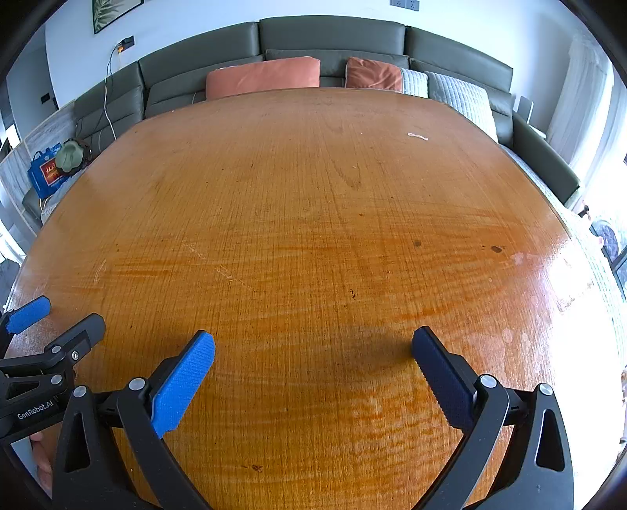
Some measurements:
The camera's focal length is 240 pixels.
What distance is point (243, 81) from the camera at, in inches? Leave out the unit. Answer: 32.4
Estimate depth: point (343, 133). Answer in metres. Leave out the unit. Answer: 0.244
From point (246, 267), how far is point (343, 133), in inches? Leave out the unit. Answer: 7.8
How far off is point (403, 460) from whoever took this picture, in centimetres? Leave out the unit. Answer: 7.5
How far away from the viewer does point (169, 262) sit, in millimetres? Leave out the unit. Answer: 140
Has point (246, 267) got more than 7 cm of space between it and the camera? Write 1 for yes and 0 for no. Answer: 1
